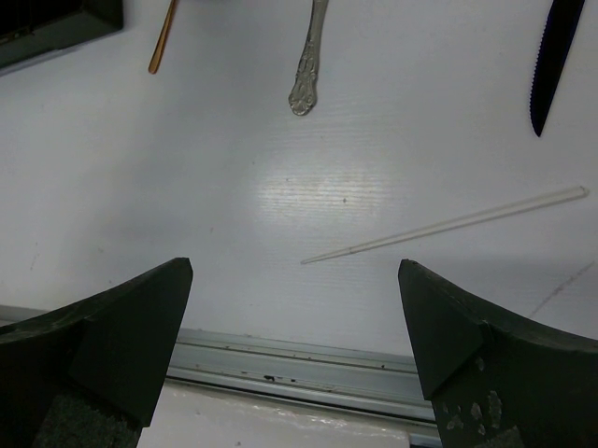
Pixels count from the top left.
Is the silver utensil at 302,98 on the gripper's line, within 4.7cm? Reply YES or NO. NO
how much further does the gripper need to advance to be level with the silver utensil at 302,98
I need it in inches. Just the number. 9.0
